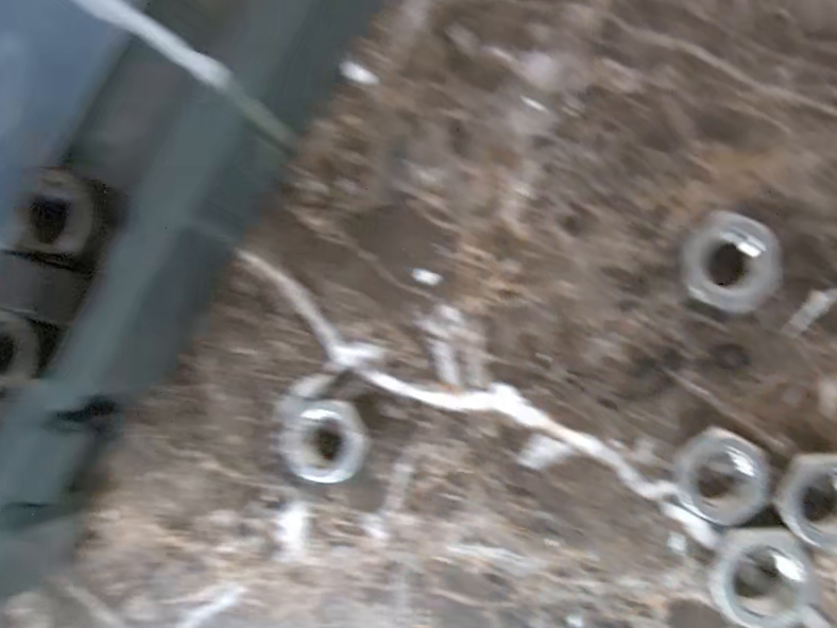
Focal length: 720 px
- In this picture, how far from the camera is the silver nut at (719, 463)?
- 18.5 cm.
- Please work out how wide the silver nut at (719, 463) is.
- 2.4 cm.
